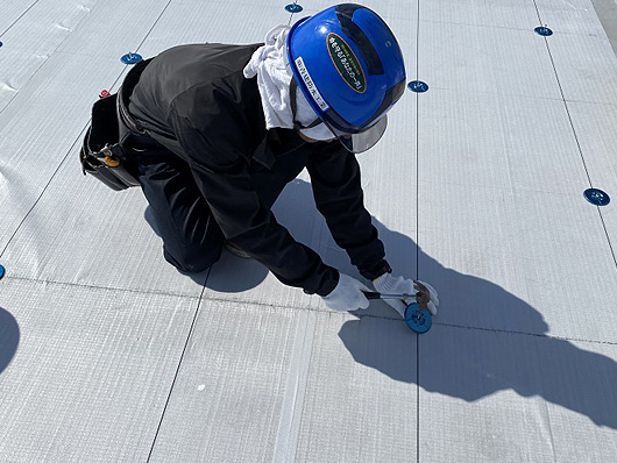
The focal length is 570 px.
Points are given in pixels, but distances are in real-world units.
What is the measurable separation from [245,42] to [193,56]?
162 centimetres

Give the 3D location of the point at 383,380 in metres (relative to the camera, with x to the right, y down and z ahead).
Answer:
(0.25, 0.49, 1.86)

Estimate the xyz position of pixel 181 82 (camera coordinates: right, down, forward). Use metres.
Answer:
(-0.36, -0.43, 1.66)

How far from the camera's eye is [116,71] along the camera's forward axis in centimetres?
308

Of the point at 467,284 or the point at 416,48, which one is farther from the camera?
the point at 416,48

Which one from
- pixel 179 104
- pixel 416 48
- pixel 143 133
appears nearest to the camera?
pixel 179 104

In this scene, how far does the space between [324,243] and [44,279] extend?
1040 millimetres

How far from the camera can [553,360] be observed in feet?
6.32

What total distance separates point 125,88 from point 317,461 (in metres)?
1.37

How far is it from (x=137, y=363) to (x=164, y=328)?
0.15 metres

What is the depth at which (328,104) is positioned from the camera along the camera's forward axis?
4.77 ft

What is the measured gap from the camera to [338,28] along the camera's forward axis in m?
1.44

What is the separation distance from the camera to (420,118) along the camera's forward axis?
9.36 ft

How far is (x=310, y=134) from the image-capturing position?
1.55 meters

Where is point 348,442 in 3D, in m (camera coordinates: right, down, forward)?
(0.12, 0.64, 1.72)

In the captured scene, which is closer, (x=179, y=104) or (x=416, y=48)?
(x=179, y=104)

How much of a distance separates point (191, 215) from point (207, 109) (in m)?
0.55

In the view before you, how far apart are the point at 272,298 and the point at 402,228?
24.5 inches

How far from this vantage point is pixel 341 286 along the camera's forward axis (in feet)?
6.17

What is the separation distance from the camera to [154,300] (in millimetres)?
2078

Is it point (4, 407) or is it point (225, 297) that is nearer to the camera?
point (4, 407)

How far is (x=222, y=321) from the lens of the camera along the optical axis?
202 centimetres

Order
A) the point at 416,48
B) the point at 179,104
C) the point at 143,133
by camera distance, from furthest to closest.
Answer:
the point at 416,48, the point at 143,133, the point at 179,104
